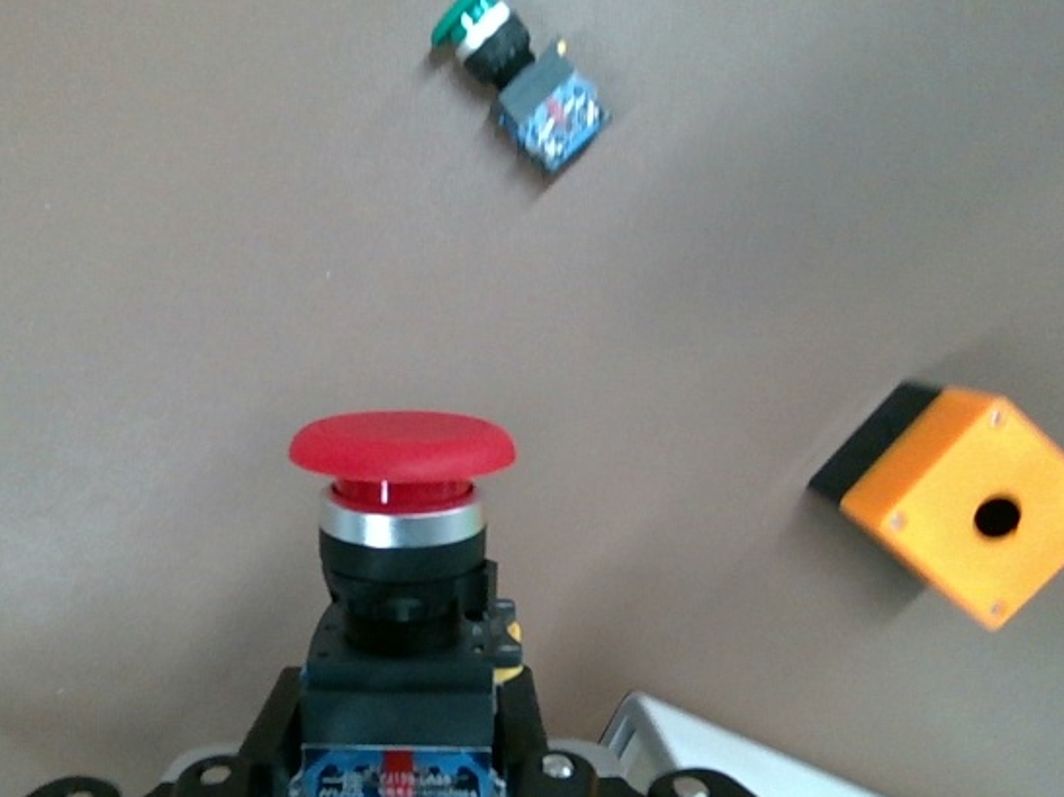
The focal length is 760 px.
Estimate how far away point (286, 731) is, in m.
0.132
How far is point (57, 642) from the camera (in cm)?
38.1
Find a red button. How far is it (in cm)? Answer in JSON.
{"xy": [395, 525], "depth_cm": 12.8}
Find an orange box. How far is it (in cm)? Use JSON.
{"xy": [965, 508], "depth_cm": 31.7}
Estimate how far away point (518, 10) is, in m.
0.331
